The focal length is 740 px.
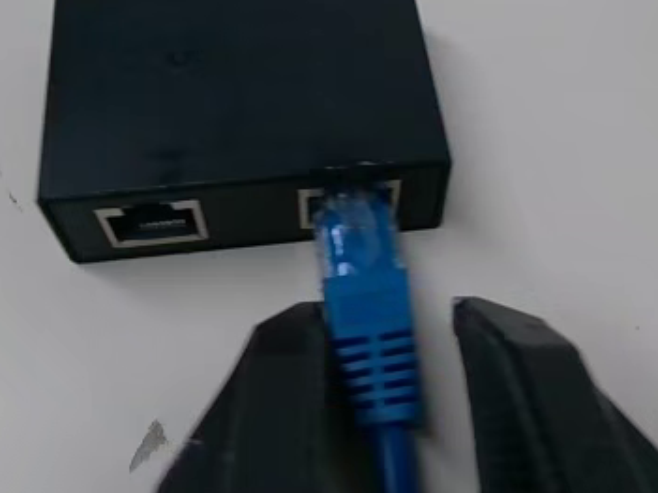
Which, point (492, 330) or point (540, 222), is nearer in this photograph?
point (492, 330)

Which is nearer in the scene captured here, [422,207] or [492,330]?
[492,330]

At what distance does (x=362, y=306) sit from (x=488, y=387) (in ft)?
0.064

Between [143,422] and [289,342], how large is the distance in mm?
35

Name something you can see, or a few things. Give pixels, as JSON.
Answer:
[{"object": "blue Ethernet cable", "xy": [368, 304]}]

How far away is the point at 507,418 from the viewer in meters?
0.074

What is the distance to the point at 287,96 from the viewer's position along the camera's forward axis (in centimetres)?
10.3

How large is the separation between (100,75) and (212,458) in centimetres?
6.3

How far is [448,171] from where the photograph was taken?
10.4cm

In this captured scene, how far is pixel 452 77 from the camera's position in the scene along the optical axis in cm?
13.1

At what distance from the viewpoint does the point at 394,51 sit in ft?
0.351

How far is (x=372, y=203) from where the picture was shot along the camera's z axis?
0.100m

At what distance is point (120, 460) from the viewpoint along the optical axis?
0.101 meters

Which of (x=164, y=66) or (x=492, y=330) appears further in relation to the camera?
(x=164, y=66)

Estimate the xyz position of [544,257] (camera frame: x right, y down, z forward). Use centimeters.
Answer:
(3.4, 0.2, 11.6)

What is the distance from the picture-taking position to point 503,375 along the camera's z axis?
0.249 ft

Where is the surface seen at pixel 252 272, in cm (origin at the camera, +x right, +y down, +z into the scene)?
(-1.2, 0.4, 11.4)

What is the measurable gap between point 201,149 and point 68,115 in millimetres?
20
